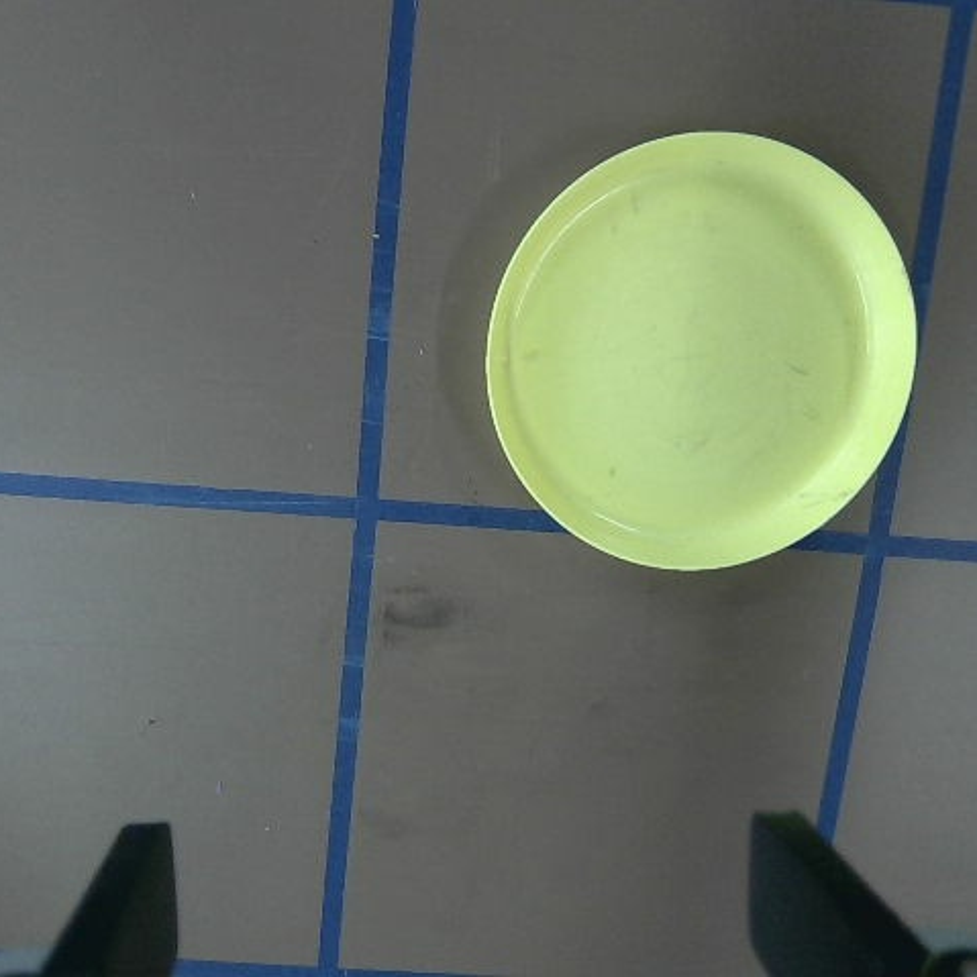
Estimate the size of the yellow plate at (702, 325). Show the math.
Real size ≈ 18.6 cm
Edges: (701, 133), (701, 568)
Apparent size = 568 - 133 = 435 px
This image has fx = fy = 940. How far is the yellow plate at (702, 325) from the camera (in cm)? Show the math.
Depth = focal length × real size / apparent size = 940 × 18.6 / 435 = 40.2 cm
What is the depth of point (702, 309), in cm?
41.3
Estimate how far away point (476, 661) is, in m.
0.443
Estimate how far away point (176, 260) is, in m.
0.406
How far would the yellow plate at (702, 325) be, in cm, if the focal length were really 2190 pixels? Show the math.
Depth = focal length × real size / apparent size = 2190 × 18.6 / 435 = 93.6 cm
